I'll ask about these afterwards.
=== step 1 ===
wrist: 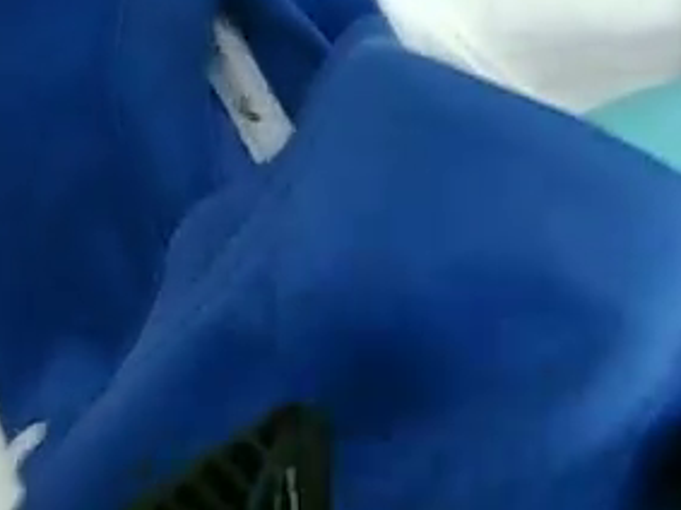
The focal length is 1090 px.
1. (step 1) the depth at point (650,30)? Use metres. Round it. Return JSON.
{"result_m": 0.18}
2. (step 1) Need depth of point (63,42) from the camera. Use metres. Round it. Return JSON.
{"result_m": 0.19}
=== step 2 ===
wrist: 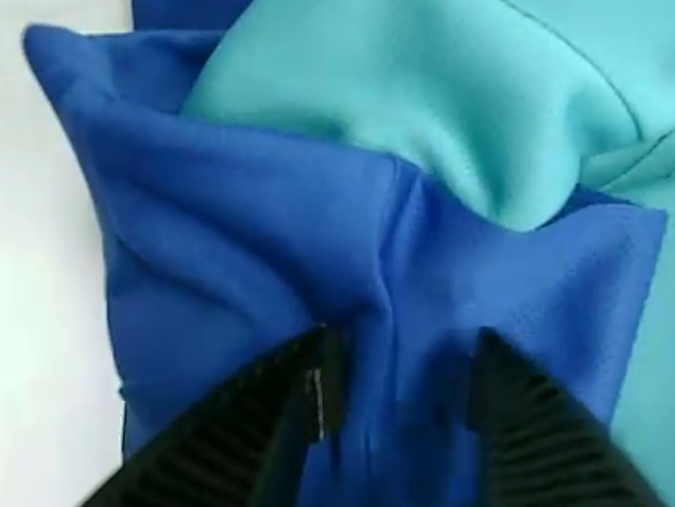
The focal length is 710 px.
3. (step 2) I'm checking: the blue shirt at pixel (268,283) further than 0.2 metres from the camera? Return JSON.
{"result": false}
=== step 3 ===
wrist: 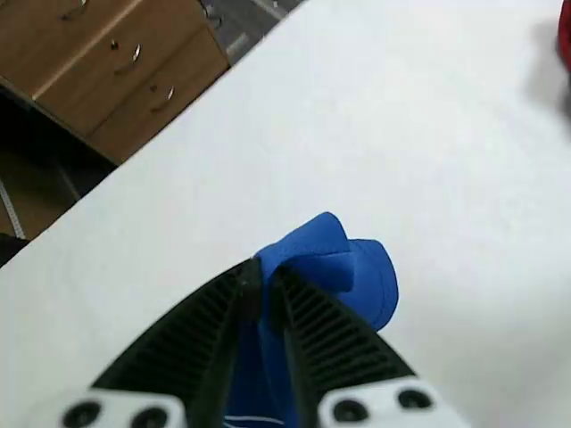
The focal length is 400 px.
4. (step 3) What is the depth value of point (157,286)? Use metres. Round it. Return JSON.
{"result_m": 0.38}
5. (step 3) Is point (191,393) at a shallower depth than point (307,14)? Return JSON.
{"result": true}
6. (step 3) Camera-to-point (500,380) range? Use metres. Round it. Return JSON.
{"result_m": 0.29}
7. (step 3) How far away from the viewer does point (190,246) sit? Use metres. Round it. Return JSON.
{"result_m": 0.38}
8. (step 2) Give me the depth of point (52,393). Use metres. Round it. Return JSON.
{"result_m": 0.24}
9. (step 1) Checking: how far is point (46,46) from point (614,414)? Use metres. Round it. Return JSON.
{"result_m": 0.12}
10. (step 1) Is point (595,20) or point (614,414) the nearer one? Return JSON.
{"result": "point (614,414)"}
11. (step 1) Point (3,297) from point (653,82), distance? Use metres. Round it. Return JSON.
{"result_m": 0.13}
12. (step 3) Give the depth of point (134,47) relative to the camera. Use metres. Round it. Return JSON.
{"result_m": 1.04}
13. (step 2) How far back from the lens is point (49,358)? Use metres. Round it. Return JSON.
{"result_m": 0.24}
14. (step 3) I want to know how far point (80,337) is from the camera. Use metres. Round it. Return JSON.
{"result_m": 0.38}
